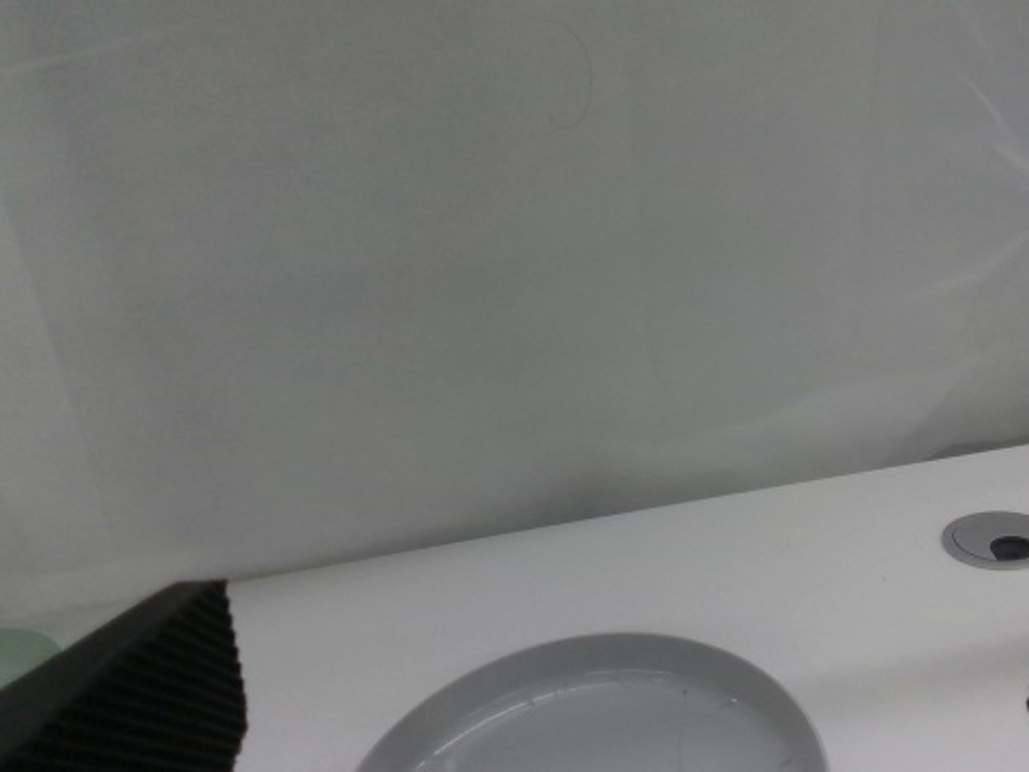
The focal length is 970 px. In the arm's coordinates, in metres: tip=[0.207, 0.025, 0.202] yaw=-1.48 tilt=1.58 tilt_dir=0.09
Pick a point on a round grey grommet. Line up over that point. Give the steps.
Round grey grommet: pixel (993, 539)
Going straight down, the gripper lands: below the picture
Error right in the picture ≈ 0.176 m
Error up in the picture ≈ 0.358 m
Picture right, in the arm's axes = (cos(yaw), sin(yaw)) = (cos(-1.48), sin(-1.48)) = (0.091, -0.996)
Picture up, in the arm's axes = (-sin(yaw), cos(yaw)) = (0.996, 0.091)
Move = error right × picture right + error up × picture up = 0.176 × (0.091, -0.996) + 0.358 × (0.996, 0.091) = (0.373, -0.143) m
Goal = tip + move = (0.207, 0.025) + (0.373, -0.143) = (0.580, -0.118) m
Length of the move = √(0.373² + (-0.143)²) = 0.399 m
Lined up before moving (within 0.02 m)? 0.399 ≥ 0.02, so no
